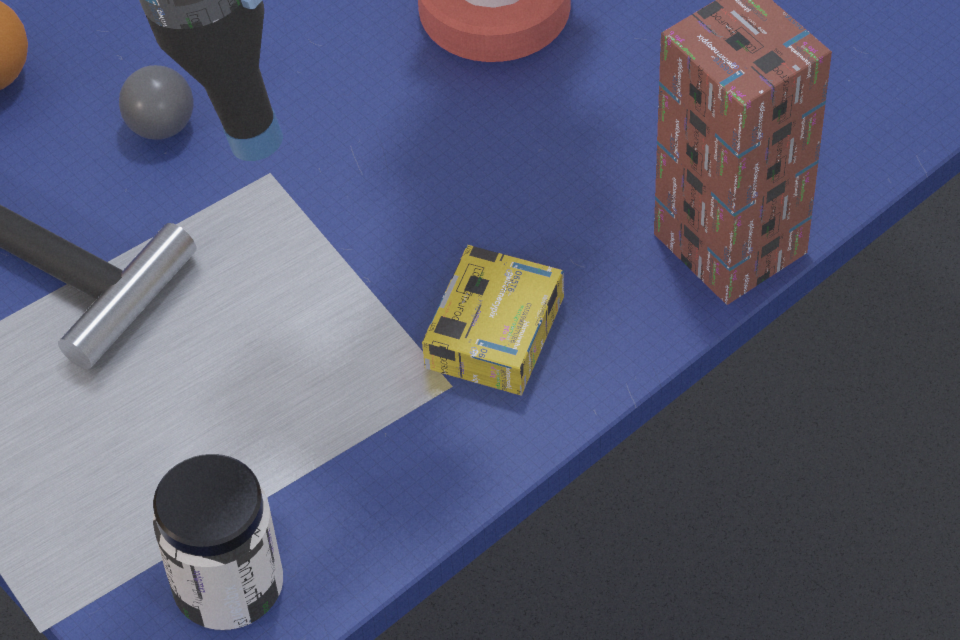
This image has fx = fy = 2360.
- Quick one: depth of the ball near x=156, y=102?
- 5.2 ft.
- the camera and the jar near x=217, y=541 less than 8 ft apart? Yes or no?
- Yes.
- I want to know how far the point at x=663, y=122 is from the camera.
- 4.8 ft.
